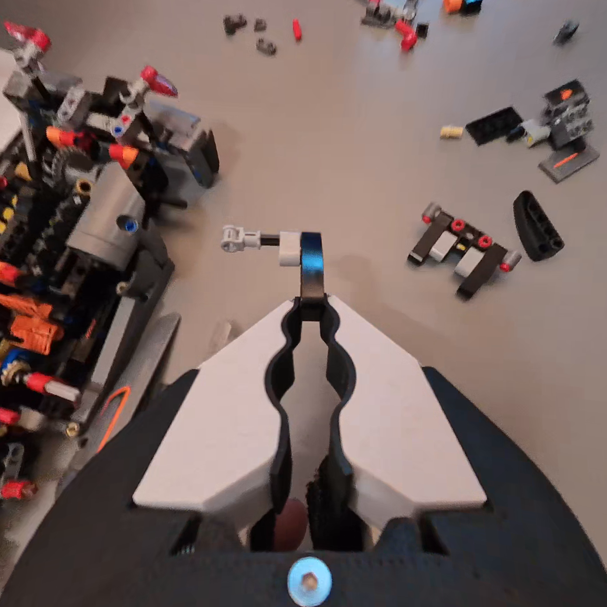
Operator: is the camera less than 30 cm away from the surface at (505, 188)
Robot: Yes
Operator: How far back from the lens is the surface at (489, 262), in cm?
Robot: 18.2 cm
Operator: I want to know how far the surface at (117, 23) is from the camera. Give it in cm.
Robot: 28.4 cm
